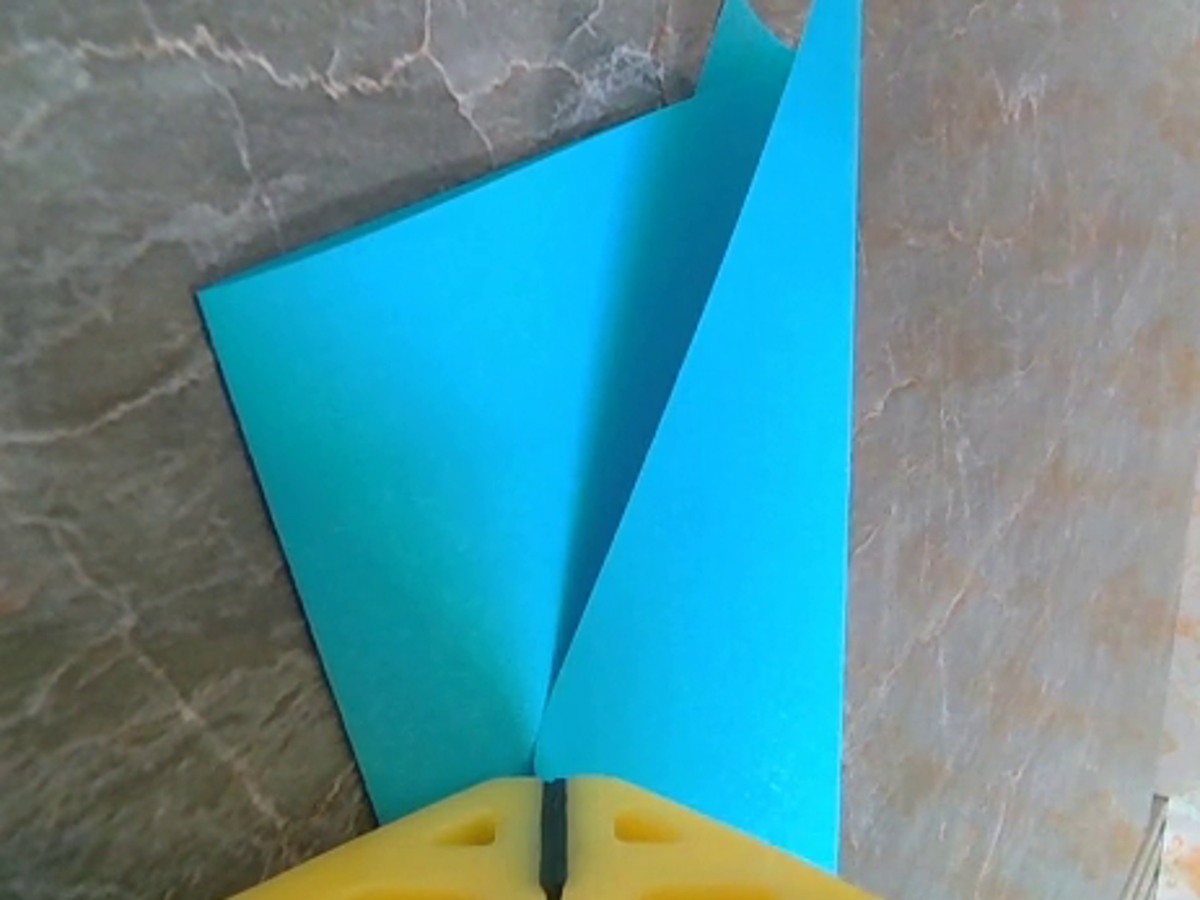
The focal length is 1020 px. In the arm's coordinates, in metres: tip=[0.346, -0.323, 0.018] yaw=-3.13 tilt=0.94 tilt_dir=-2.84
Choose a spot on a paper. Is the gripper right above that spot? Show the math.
Paper: at (542, 405)
Going straight down, the gripper lands at: (503, 810)
Error right in the image ≈ 0.003 m
Error up in the image ≈ 0.039 m
Image right, in the arm's axes = (cos(yaw), sin(yaw)) = (cos(-3.13), sin(-3.13)) = (-1.000, -0.012)
Image up, in the arm's axes = (-sin(yaw), cos(yaw)) = (0.012, -1.000)
Move = error right × image right + error up × image up = 0.003 × (-1.000, -0.012) + 0.039 × (0.012, -1.000) = (-0.003, -0.039) m
New position = tip + move = (0.346, -0.323) + (-0.003, -0.039) = (0.343, -0.362) m
Length of the move = √((-0.003)² + (-0.039)²) = 0.039 m
Lined up (within 0.02 m)? 0.039 ≥ 0.02, so no
